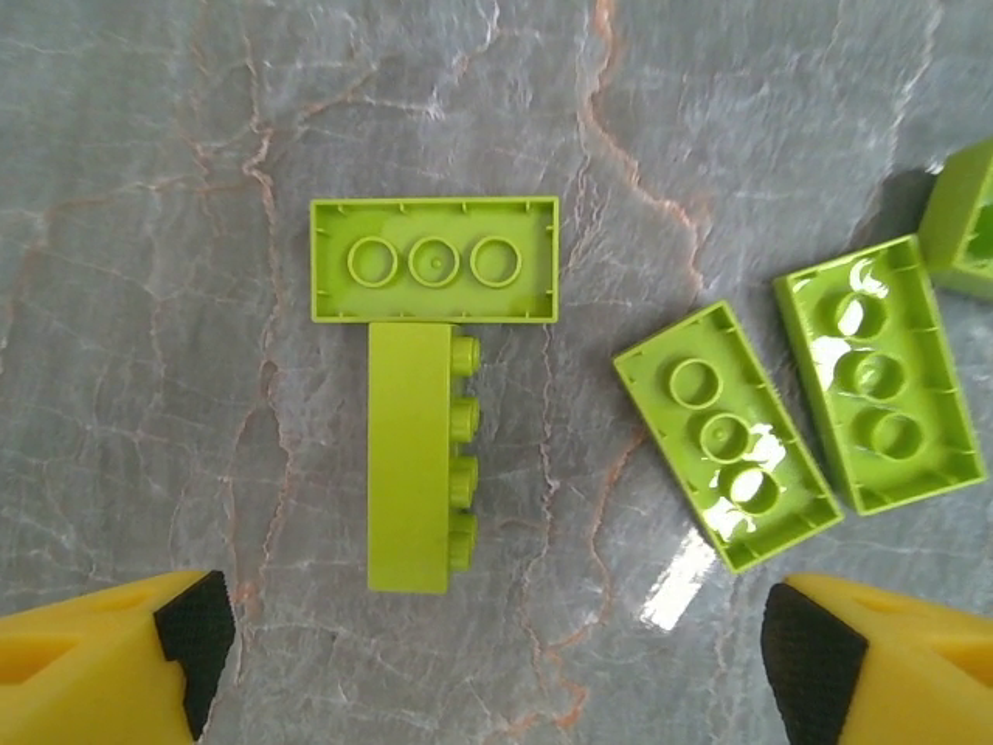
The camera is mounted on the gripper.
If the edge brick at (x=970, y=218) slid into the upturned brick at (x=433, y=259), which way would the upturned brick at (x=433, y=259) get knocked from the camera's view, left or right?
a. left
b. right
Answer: a
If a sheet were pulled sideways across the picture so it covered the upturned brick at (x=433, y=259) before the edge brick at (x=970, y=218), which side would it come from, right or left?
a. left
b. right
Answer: a
